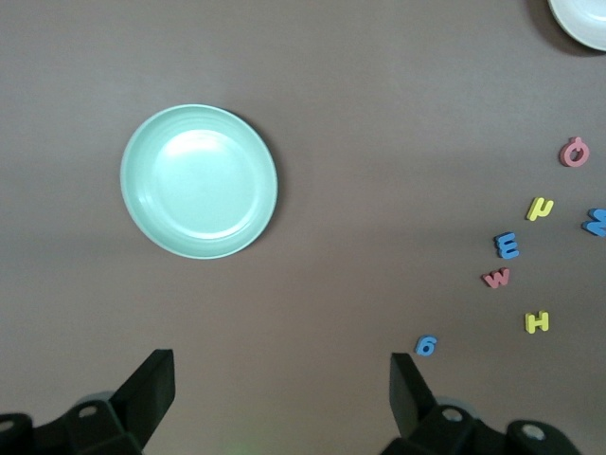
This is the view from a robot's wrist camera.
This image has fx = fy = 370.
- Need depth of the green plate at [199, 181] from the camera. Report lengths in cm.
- 49.1 cm.
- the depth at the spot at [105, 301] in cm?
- 53.9 cm.
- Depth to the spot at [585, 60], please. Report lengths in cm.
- 46.2 cm.
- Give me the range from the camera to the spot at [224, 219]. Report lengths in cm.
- 50.3 cm.
